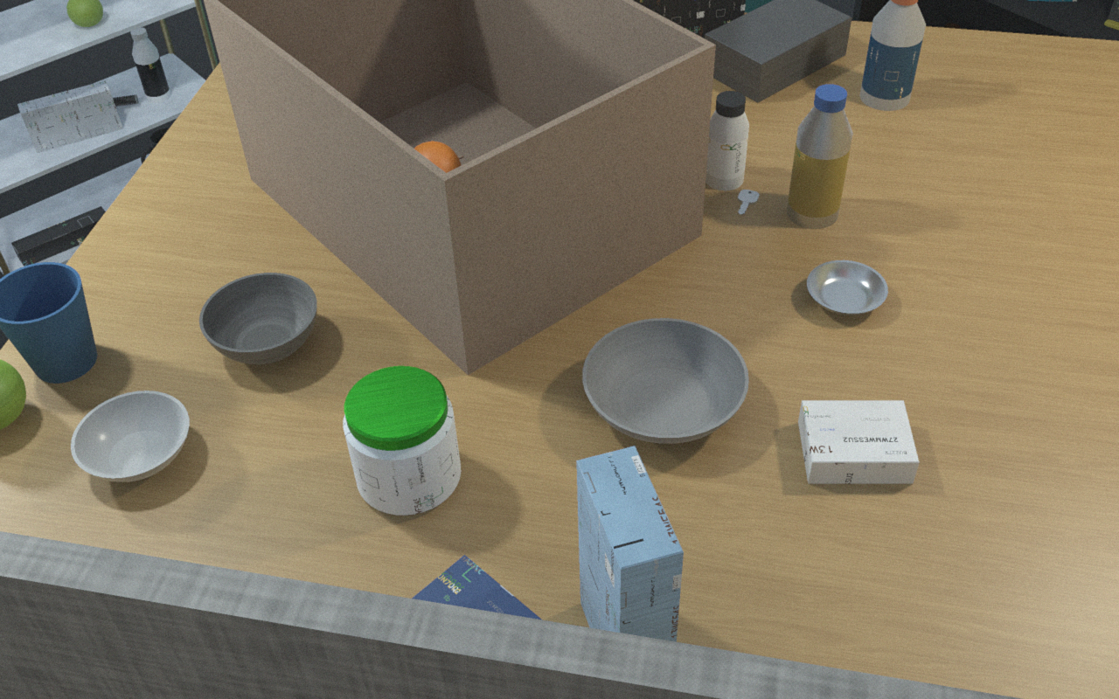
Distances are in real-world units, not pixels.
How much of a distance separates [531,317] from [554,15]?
13.29 inches

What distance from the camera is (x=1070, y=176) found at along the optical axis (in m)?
1.254

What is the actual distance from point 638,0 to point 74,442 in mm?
826

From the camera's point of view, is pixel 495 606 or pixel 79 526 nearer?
pixel 495 606

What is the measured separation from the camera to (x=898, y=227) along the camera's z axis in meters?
1.202

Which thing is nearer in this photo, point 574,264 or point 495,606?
point 495,606

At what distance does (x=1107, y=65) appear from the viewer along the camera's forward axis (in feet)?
4.612

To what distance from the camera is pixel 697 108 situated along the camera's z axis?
1.080 m

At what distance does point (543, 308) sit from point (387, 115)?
15.87 inches

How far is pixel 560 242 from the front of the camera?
1.054m

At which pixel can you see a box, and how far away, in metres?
[858,442], 0.963 metres

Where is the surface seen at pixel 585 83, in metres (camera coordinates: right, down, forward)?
(0.027, -0.278, 1.221)

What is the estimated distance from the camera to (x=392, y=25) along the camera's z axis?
4.251 feet

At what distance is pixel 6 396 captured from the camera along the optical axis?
1008 mm

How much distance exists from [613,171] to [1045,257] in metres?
0.455

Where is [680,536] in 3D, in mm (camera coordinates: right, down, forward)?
(97, 150, 936)

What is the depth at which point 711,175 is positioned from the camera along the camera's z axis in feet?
4.096

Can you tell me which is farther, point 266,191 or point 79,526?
point 266,191
